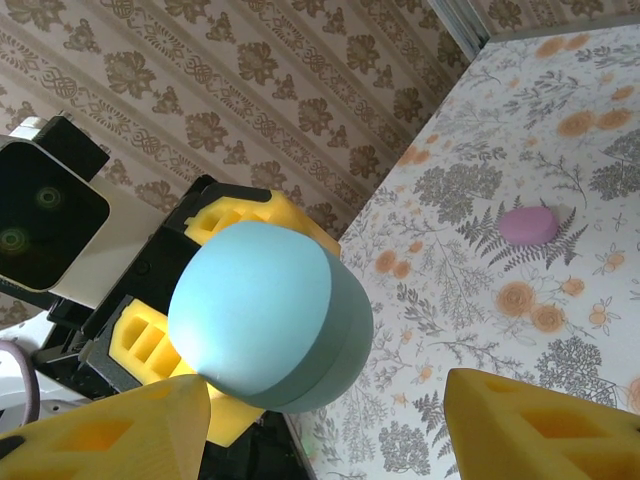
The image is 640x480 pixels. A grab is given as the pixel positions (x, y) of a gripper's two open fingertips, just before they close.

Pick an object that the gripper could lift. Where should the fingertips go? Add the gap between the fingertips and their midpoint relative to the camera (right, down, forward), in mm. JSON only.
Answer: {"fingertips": [[496, 235], [572, 226]], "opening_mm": 84, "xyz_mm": [238, -10, 441]}

